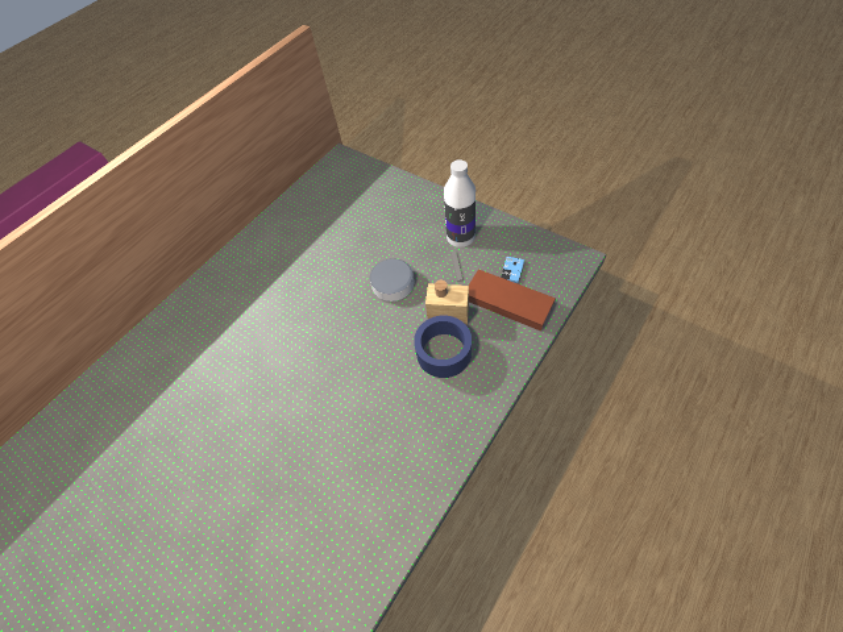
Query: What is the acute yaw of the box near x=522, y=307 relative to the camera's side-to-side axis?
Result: About 29 degrees
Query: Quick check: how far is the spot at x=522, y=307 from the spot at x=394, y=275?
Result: About 0.250 metres
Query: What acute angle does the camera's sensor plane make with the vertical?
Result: About 58 degrees
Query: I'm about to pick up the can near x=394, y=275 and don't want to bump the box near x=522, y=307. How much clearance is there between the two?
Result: About 0.104 metres
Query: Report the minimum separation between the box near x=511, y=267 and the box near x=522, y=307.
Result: About 0.010 metres
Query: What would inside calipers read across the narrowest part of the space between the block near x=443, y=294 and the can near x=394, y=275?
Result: About 0.047 metres
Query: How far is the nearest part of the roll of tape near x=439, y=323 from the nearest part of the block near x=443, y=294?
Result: About 0.010 metres
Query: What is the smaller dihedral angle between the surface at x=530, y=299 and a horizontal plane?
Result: About 0 degrees
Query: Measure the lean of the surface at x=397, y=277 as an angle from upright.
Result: About 90 degrees
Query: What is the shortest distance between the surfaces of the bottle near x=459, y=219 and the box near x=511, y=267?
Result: About 0.082 metres
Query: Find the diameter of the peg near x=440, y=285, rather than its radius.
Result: About 0.022 metres
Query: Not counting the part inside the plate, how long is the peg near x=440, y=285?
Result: About 0.023 metres
